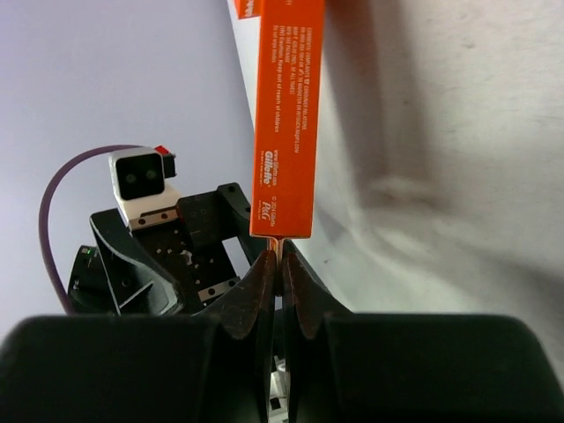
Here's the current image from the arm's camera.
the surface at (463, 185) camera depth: 127 mm.
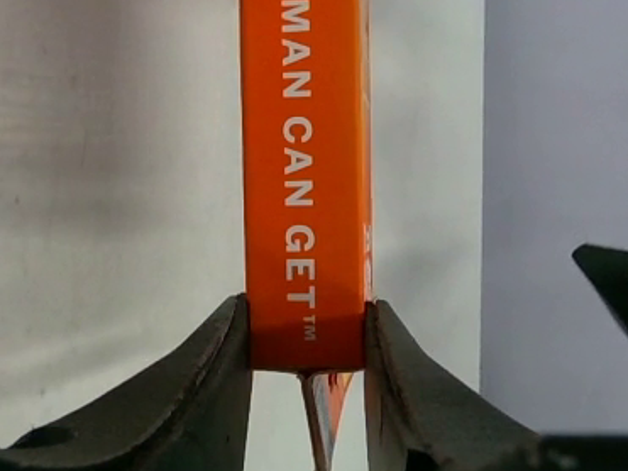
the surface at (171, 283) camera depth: 325 mm.
